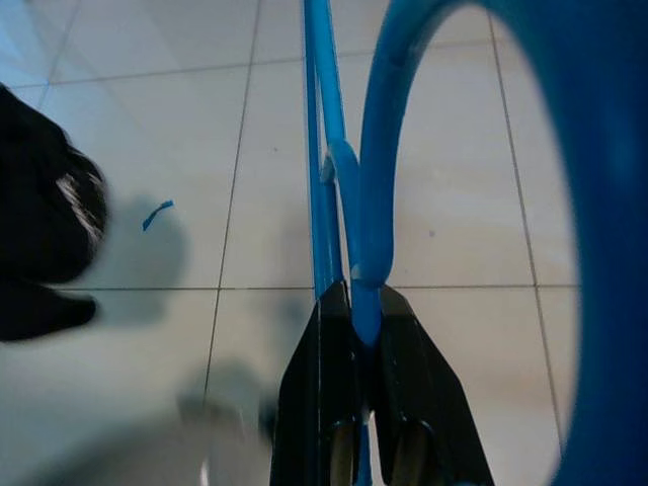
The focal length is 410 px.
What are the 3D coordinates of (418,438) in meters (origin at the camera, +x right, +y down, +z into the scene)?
(0.015, 0.032, 0.064)

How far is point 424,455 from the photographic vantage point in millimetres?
64

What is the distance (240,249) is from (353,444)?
75.6 cm

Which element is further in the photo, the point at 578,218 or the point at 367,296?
the point at 367,296

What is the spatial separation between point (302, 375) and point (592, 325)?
0.146 ft

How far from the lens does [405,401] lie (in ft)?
0.217

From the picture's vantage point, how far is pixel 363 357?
77 mm

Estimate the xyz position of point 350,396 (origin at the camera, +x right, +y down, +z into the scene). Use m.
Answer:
(0.004, 0.026, 0.067)

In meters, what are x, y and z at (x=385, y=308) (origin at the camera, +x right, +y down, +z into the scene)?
(0.012, 0.014, 0.081)

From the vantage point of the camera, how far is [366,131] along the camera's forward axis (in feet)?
0.220

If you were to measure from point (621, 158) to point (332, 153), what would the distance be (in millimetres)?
70

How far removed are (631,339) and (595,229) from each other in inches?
0.56

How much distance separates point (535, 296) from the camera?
697mm

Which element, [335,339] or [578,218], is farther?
[335,339]

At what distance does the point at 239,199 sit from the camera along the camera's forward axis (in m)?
0.823

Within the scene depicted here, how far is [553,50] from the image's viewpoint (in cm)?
5.0

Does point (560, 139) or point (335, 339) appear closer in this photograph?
point (560, 139)

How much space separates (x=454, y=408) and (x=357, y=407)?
0.052 feet

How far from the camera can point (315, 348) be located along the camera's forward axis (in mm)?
74

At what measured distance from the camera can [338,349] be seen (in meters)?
0.074
